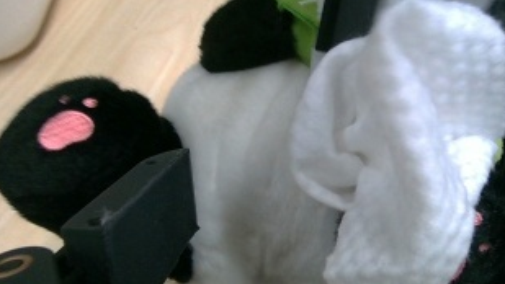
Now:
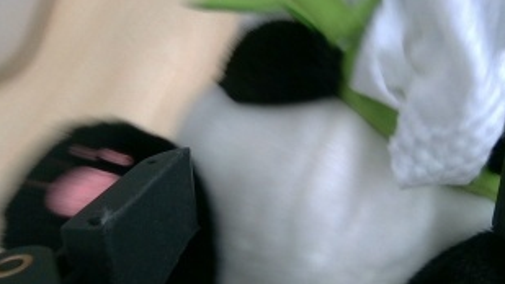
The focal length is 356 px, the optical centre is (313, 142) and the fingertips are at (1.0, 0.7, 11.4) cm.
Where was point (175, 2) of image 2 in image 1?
out of view
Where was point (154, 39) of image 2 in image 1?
[156, 29]
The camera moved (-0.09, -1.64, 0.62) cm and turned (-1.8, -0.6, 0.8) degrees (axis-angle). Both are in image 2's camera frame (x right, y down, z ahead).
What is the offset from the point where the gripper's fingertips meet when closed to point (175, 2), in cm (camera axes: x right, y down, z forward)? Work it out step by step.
Same point in image 1: out of view, so can't triangulate
Depth ≈ 25.2 cm
Right of the camera ≈ -9.9 cm
Down from the camera ≈ -10.0 cm
Offset = (right, down, depth) − fingertips = (-9.9, -10.0, 25.2) − (1.0, 0.7, 11.4) = (-10.9, -10.7, 13.8) cm
Between the fingers? no
